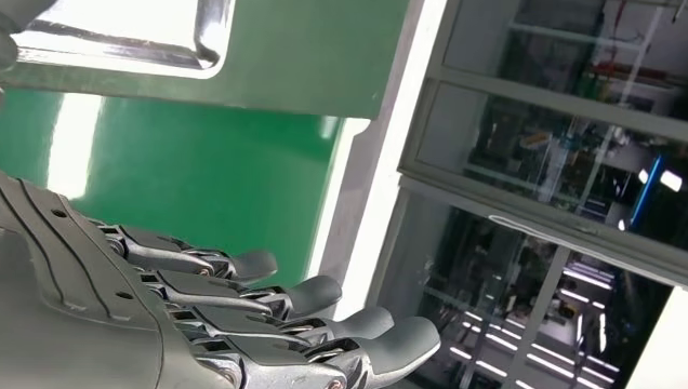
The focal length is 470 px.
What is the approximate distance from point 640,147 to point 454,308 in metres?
1.420

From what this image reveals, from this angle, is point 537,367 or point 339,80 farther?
point 537,367

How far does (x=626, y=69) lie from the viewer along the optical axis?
2.584 m

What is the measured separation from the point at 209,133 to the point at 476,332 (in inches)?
112.38

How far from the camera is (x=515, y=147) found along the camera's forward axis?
2.834m

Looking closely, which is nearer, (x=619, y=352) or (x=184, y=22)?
(x=184, y=22)

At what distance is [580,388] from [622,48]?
1936 millimetres

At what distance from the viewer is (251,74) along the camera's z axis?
502 mm

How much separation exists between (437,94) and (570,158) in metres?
0.864

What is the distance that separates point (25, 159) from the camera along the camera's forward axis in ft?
1.133

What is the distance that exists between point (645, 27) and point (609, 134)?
22.90 inches

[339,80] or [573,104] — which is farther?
[573,104]

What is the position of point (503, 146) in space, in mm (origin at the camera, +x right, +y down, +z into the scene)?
(956, -292, 2860)

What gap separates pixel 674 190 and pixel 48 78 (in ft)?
9.631

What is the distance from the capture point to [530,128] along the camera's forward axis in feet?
9.170

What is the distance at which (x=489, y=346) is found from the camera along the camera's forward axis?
2.989m

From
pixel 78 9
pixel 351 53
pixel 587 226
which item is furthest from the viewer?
pixel 587 226

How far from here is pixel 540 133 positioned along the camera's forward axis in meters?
2.775

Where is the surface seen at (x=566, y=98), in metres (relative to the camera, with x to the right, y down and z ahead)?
(1.253, -0.543, 2.692)

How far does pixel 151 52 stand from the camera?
28.8cm

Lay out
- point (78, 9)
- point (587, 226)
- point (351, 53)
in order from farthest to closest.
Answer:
1. point (587, 226)
2. point (351, 53)
3. point (78, 9)

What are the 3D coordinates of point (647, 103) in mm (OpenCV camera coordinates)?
(1617, -490, 2558)

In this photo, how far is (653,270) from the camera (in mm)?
2501
